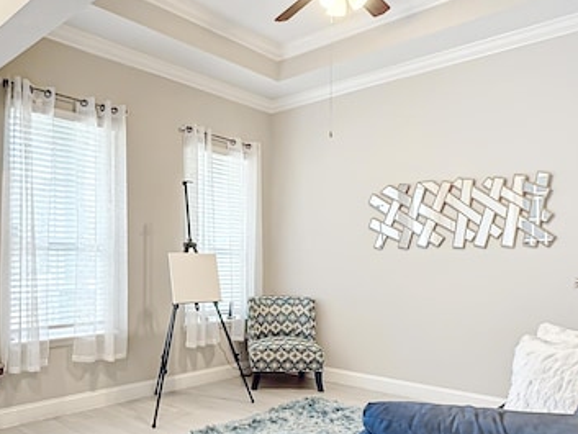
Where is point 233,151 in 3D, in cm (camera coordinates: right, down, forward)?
(-63, -70, 526)

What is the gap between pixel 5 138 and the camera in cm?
330

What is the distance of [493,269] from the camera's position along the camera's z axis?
434 cm

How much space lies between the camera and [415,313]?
4.66 metres

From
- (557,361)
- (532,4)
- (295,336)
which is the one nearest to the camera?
(557,361)

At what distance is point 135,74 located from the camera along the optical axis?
433 cm

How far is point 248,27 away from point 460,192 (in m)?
2.40

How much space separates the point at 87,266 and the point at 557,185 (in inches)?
147

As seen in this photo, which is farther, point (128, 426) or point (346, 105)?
point (346, 105)

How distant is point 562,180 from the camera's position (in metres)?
4.16

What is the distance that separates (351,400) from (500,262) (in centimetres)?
171

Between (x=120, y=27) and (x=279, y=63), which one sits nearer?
(x=120, y=27)

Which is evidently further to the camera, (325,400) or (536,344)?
(325,400)

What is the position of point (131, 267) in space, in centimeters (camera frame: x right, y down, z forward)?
(-142, 46, 413)

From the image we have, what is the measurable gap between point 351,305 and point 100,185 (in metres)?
2.74

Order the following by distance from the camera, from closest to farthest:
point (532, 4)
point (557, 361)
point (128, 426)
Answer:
point (557, 361) → point (128, 426) → point (532, 4)

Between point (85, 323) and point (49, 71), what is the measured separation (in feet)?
6.70

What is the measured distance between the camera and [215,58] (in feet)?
14.7

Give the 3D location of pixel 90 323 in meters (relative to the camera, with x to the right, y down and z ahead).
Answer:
(-1.63, 0.87, 3.69)

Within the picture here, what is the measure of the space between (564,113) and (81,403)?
443cm

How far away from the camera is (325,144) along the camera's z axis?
17.7ft

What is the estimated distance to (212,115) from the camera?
508 centimetres

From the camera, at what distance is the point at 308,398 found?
432cm
